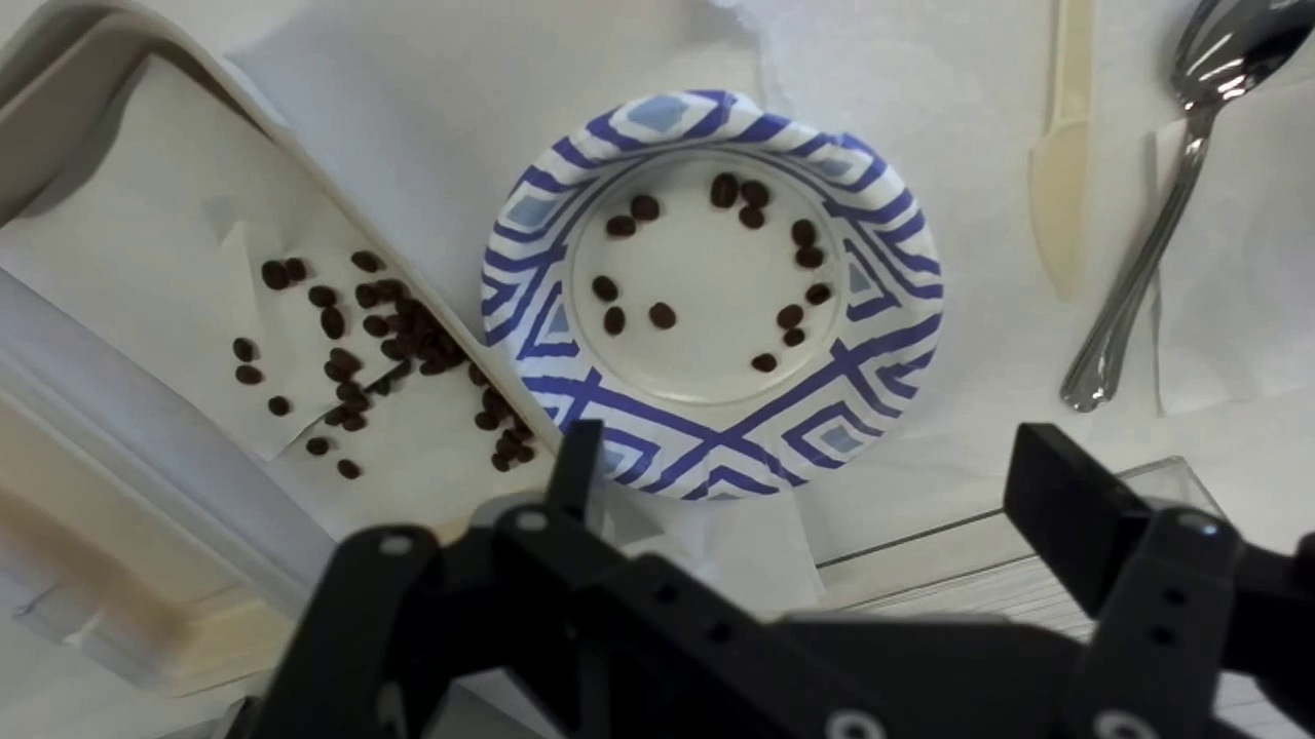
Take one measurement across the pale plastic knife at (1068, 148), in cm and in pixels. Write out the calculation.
Physical span: about 1.8 cm
Edges: (1032, 147), (1089, 149)
Span in pixels = sqrt((1089 - 1032)^2 + (149 - 147)^2) = 57 px
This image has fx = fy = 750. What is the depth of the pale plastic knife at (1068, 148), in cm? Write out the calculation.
Depth = focal length * physical span / span in pixels = 750 * 1.8 / 57 = 23.7 cm
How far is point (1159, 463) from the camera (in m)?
0.31
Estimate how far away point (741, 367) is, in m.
0.29
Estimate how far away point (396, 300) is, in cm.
28.4
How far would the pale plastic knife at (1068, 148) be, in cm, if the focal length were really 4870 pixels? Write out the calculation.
Depth = focal length * physical span / span in pixels = 4870 * 1.8 / 57 = 153.8 cm
